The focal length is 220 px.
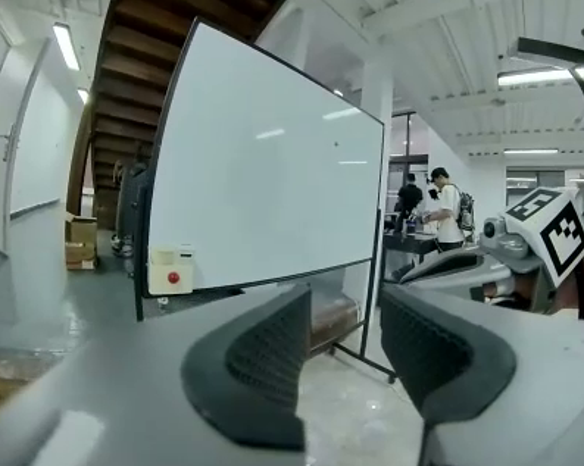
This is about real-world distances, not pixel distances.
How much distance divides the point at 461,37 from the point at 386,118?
4.019 ft

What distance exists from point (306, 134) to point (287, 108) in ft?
0.470

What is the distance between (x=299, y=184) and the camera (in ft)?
3.033

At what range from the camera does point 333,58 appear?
220.5 centimetres

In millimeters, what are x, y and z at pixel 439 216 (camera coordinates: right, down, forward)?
(1513, -110, 1990)

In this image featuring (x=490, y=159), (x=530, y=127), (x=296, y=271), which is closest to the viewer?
(x=296, y=271)

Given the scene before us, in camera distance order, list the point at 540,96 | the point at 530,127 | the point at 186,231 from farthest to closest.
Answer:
the point at 530,127 > the point at 540,96 > the point at 186,231

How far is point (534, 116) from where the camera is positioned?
6.525 feet

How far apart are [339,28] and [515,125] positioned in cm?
402.8

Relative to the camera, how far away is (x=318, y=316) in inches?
67.76

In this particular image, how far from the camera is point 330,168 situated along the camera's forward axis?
3.321 feet

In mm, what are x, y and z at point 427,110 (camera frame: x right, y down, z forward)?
(1967, -1763, 2520)

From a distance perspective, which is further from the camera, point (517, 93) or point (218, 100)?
point (517, 93)

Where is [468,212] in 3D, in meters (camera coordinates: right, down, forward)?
(1.844, -0.133, 1.884)

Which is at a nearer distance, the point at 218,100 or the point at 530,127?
the point at 218,100

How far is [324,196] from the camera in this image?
3.357ft

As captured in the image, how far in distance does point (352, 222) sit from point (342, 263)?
0.229m

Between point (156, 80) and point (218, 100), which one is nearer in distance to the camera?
point (218, 100)

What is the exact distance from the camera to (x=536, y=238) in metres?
0.132

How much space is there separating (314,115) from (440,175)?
1.920 m

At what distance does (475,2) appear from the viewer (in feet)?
2.088

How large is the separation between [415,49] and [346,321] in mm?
2828

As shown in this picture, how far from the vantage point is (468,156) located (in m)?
4.253
